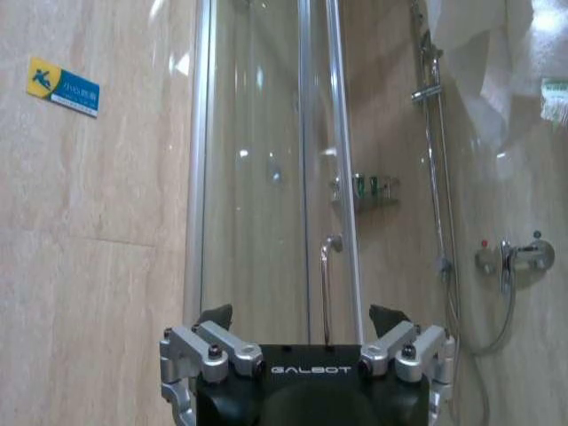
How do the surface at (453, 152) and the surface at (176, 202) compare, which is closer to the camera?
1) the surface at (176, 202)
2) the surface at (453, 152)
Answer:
1
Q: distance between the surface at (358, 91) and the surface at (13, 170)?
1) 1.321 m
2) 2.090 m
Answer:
1
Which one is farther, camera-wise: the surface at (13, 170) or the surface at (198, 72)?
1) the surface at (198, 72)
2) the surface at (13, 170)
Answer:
1
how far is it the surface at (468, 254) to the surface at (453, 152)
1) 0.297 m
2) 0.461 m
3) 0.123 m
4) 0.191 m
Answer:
1
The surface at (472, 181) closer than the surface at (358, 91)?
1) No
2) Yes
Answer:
2
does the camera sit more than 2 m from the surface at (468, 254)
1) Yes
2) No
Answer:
2
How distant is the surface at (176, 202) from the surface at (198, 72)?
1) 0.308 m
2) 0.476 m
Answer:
1
